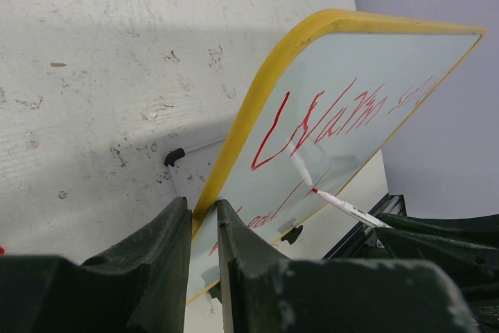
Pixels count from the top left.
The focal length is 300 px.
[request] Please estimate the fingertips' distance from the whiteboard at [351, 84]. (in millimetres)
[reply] Roughly 97 mm.
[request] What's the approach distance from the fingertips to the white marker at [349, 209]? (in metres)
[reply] The white marker at [349, 209]: 0.077 m.
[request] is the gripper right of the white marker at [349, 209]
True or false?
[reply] False.
